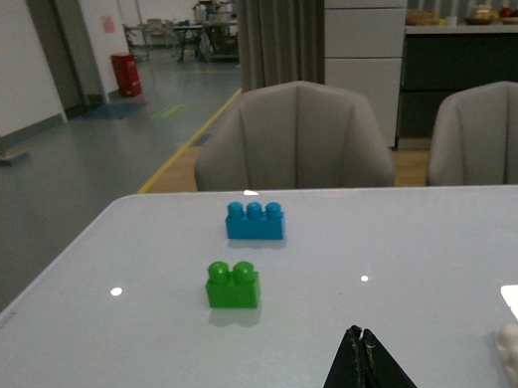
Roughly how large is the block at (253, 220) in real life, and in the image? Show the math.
True span ≈ 9.6 cm
Endpoints: (226, 220), (283, 220)
Span in the image = 283 - 226 = 57 px
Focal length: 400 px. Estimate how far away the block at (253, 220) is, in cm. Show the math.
Depth = focal length · true span / span in the image = 400 · 9.6 / 57 = 67.4 cm
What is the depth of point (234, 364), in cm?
44.2
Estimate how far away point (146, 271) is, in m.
0.608
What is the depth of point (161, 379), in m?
0.427
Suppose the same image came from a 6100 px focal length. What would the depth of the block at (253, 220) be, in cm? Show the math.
Depth = focal length · true span / span in the image = 6100 · 9.6 / 57 = 1027.4 cm
